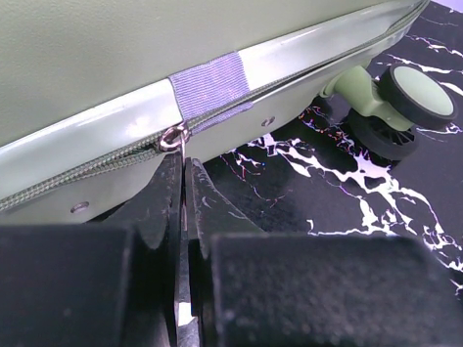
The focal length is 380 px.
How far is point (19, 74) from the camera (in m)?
0.105
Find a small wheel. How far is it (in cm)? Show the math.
Pixel: (404, 86)
Edge pixels: (383, 73), (450, 120)
Size in the image = √((450 - 383)² + (120 - 73)²) = 82 px
Actual size ≈ 5.1 cm
Distance from the camera = focal length × actual size / size in the image = 380 × 5.1 / 82 = 23.6 cm
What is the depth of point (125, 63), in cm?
12.1
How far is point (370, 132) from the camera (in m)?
0.278
